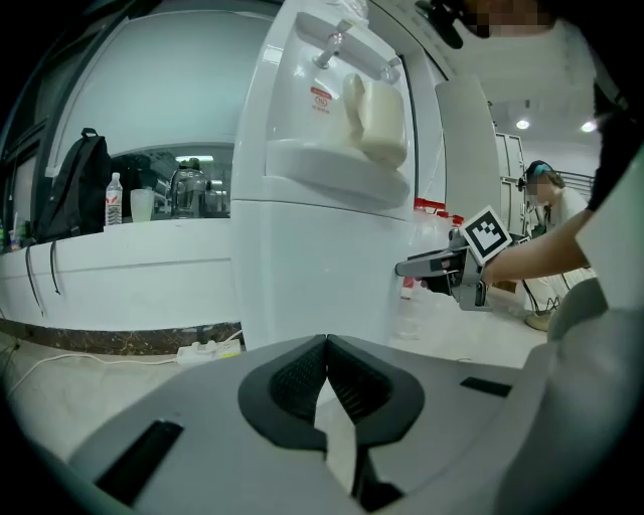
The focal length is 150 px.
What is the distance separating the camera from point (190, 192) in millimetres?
392

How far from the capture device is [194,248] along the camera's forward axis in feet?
1.041

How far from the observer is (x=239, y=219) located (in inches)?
4.85

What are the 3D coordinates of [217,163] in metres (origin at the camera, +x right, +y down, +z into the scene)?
(-0.577, -0.519, 0.653)

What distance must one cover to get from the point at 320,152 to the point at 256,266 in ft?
0.404

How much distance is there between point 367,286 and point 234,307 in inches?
14.67

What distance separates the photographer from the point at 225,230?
35.0 cm

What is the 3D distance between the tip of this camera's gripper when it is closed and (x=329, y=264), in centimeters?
8.6

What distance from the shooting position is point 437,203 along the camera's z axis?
16.99 inches

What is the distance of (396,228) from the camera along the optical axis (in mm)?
241

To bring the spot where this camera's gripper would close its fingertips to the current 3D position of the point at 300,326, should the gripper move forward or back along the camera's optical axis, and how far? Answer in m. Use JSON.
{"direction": "forward", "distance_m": 0.067}

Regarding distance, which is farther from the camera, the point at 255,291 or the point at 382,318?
the point at 382,318

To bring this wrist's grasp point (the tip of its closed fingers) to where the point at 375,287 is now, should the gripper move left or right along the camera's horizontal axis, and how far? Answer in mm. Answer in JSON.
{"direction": "right", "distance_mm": 77}

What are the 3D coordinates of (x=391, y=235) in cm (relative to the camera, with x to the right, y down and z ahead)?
(11.2, -3.7, 23.6)

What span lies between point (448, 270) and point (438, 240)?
32.2 centimetres

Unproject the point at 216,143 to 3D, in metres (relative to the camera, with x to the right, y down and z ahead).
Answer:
(-0.503, -0.544, 0.528)

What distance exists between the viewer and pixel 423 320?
1.660 feet

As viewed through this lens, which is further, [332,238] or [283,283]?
[332,238]

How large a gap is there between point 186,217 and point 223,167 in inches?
18.68

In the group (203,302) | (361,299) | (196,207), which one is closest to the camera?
(361,299)

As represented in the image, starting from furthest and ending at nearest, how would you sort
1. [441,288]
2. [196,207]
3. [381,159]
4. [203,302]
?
1. [196,207]
2. [203,302]
3. [441,288]
4. [381,159]

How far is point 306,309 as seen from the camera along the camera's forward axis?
0.177 meters

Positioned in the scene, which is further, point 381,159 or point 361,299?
point 361,299

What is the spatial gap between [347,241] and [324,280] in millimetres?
56

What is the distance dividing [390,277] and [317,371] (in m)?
0.212

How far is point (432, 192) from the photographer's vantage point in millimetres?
1040

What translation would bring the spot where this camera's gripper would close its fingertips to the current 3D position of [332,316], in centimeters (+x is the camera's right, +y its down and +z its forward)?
(0.4, 2.7, 9.1)
